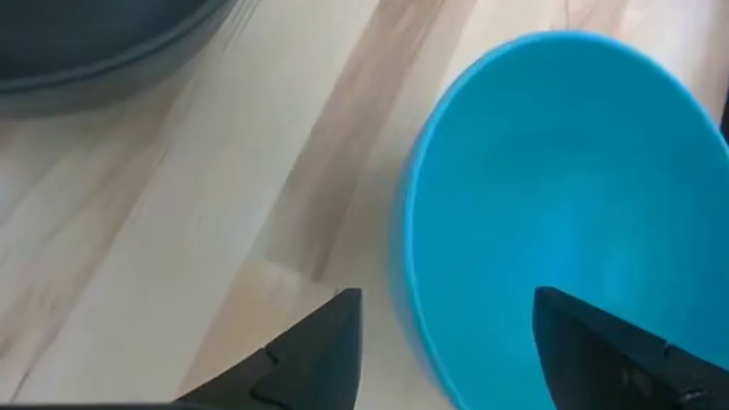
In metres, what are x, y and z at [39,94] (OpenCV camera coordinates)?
(-0.074, -0.025, 0.114)

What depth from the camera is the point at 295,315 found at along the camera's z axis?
7.33 inches

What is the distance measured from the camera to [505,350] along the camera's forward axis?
0.189 m

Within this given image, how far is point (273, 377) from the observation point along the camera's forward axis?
0.211 ft

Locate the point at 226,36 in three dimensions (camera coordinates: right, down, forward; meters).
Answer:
(-0.056, -0.069, 0.199)

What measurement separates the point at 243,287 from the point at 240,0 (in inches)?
4.68

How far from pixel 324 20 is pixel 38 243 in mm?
141

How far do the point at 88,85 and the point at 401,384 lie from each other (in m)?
0.152

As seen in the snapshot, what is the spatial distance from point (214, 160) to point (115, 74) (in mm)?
72

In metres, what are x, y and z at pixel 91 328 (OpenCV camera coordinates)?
(-0.093, 0.042, 0.166)

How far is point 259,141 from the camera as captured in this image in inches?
7.67

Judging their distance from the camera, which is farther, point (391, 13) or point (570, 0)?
point (570, 0)

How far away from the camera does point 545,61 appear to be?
0.160m

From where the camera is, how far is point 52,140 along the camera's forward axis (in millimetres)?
174

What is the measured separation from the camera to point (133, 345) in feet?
0.552

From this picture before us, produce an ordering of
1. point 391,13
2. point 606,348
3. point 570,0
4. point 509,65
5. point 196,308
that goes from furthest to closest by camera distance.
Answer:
point 570,0 > point 391,13 > point 196,308 > point 509,65 > point 606,348

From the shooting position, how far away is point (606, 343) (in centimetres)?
7.2

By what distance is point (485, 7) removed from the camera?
0.795 ft

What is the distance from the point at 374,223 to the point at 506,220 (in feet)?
0.190

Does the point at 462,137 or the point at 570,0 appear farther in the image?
the point at 570,0

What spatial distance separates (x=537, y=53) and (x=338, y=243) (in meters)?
0.105

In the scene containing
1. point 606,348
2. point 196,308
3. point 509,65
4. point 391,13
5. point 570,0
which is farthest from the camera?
point 570,0

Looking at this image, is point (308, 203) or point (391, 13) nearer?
point (308, 203)
